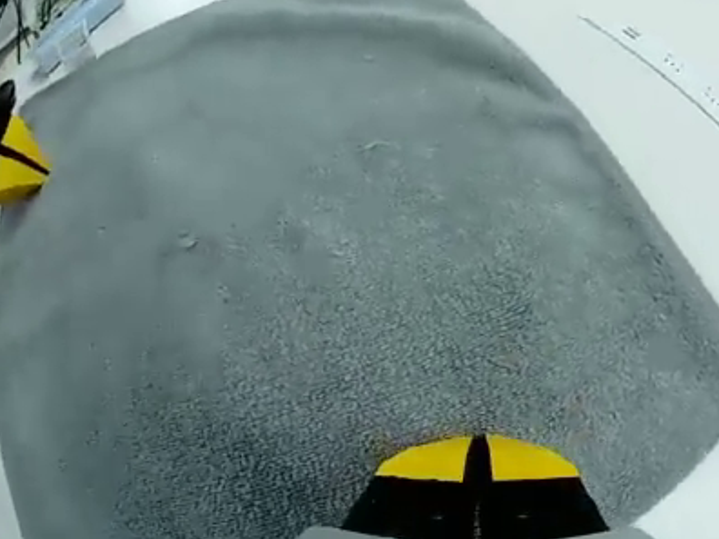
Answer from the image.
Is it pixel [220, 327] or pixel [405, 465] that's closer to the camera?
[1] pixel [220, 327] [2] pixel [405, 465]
2

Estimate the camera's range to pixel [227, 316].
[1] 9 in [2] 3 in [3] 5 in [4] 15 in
3

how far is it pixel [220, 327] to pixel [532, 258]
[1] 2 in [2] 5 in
2

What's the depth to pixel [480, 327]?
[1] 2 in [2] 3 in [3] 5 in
3

